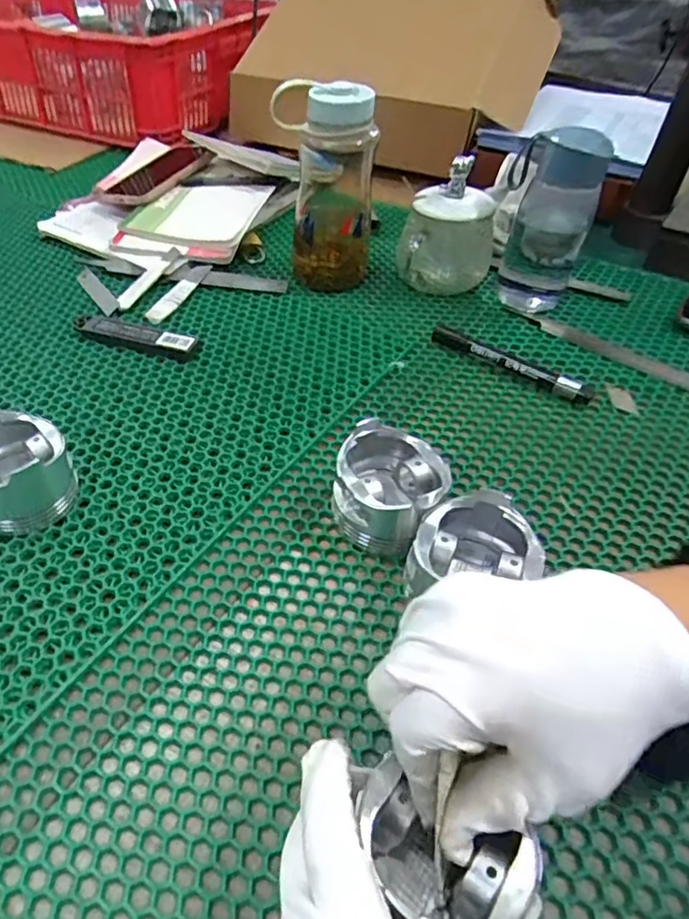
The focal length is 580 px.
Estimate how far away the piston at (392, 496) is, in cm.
39.4
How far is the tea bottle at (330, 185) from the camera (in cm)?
57.7
